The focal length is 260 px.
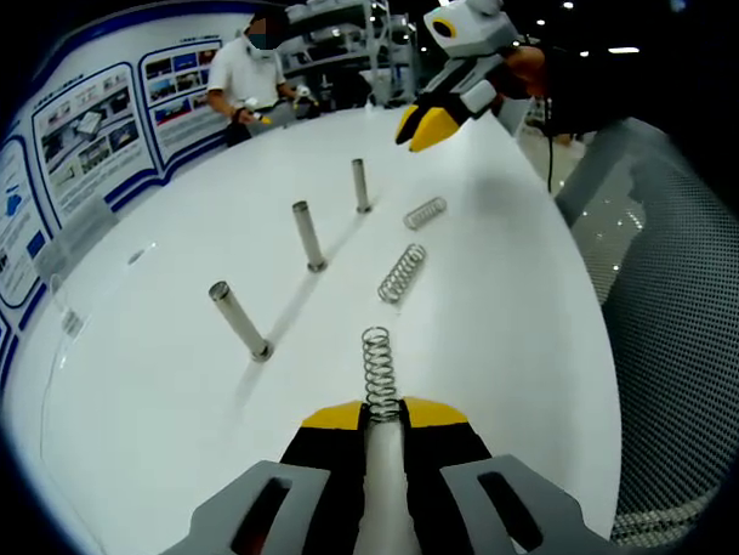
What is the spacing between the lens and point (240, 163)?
61.0cm

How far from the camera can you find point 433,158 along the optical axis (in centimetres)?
39.9

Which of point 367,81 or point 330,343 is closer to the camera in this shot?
point 330,343

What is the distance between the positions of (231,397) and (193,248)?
0.754 feet

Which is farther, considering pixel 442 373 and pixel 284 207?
pixel 284 207

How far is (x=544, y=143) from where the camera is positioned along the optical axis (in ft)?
11.55

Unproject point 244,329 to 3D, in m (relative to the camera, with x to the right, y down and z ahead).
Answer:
(-0.070, 0.029, 0.130)

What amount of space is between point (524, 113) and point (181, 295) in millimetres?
1159

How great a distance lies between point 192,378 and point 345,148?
1.687 ft

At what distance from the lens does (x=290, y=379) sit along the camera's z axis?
137 mm

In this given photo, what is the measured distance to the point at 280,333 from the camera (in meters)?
0.16

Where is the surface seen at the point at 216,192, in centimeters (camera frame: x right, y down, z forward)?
(-31.3, -17.3, 43.8)

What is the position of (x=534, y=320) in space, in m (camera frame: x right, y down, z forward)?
(0.109, 0.028, 0.144)

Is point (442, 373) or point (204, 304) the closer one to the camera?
point (442, 373)

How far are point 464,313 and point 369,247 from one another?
0.336 feet

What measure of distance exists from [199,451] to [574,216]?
1.396 ft

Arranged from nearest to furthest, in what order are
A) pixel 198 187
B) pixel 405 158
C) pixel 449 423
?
1. pixel 449 423
2. pixel 405 158
3. pixel 198 187

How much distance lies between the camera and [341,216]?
270 mm

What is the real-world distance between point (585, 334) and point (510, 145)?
533mm

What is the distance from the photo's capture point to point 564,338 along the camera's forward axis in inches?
5.09

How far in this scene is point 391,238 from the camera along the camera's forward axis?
229 mm

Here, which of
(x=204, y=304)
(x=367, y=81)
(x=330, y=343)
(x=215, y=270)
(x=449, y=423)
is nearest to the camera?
(x=449, y=423)

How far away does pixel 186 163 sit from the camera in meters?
1.63
